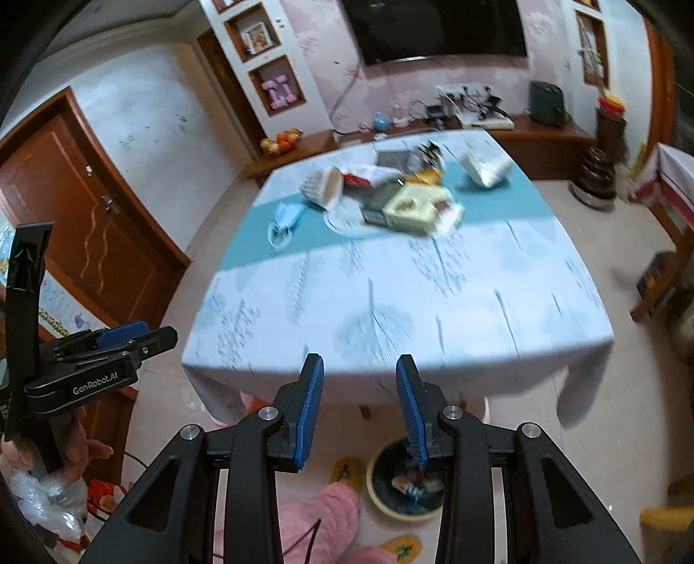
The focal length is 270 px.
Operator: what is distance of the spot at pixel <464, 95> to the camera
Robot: Looks like 1360 millimeters.
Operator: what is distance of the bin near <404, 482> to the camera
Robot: Looks like 669 millimeters.
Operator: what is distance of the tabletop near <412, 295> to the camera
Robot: Looks like 344 millimeters.
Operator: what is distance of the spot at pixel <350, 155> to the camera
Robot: Looks like 678 millimeters.
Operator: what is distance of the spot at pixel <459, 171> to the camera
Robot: Looks like 488 millimeters.
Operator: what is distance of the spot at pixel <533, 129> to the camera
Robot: Looks like 1191 millimeters.
